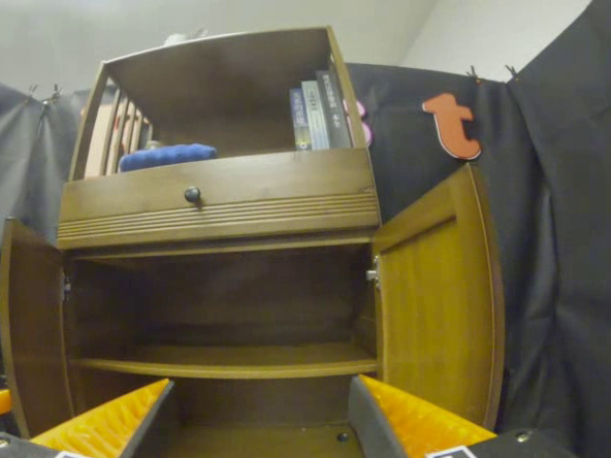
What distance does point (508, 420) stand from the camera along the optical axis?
796 millimetres

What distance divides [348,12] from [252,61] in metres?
1.707

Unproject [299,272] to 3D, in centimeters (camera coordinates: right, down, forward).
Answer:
(-1.4, 13.2, 87.4)

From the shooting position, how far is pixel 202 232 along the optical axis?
1.578 feet

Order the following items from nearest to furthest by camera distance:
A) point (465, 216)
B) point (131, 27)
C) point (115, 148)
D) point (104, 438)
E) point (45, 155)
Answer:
point (104, 438) < point (465, 216) < point (115, 148) < point (45, 155) < point (131, 27)

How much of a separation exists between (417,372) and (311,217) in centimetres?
28.7

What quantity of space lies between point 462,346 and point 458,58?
2.058 meters

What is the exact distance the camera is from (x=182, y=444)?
61.6cm

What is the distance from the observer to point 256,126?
3.286 feet

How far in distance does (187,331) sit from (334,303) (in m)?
0.414

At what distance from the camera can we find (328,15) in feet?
6.227

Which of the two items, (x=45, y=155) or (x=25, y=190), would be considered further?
(x=45, y=155)

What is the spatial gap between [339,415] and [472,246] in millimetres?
797

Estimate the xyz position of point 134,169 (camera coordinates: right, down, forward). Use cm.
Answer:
(-30.8, -12.8, 54.0)

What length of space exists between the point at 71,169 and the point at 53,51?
75.25 inches

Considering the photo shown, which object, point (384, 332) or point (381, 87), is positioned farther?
point (381, 87)

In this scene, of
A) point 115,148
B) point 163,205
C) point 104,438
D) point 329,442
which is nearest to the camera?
point 104,438

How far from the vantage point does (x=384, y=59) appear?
239.9 centimetres

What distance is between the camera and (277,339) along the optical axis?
83.3 centimetres

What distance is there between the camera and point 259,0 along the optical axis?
5.480 ft

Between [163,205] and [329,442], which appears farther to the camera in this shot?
[329,442]

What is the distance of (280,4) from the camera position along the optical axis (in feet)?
5.703

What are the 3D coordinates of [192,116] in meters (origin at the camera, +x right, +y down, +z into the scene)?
(-0.354, -0.423, 0.977)
